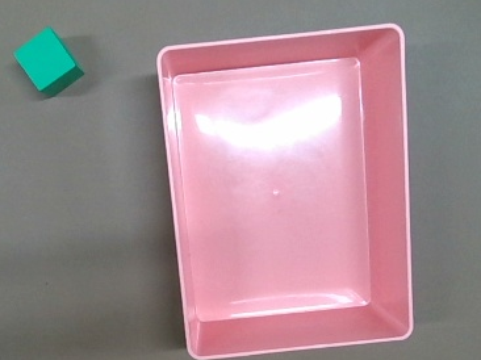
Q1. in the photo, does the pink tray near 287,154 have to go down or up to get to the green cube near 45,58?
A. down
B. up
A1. B

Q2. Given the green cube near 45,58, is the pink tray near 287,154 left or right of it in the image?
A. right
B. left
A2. A

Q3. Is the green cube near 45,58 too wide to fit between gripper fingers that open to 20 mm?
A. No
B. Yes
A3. B

